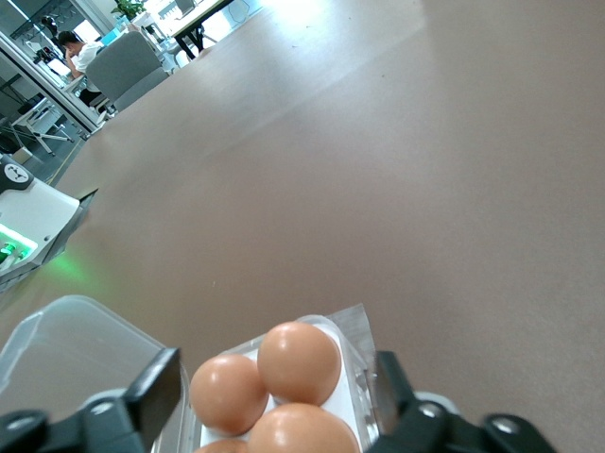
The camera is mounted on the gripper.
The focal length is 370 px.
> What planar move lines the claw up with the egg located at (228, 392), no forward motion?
Jog 2.7 cm to the left and 2.3 cm down.
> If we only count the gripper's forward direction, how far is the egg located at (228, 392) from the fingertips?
Looks like 1.4 cm.
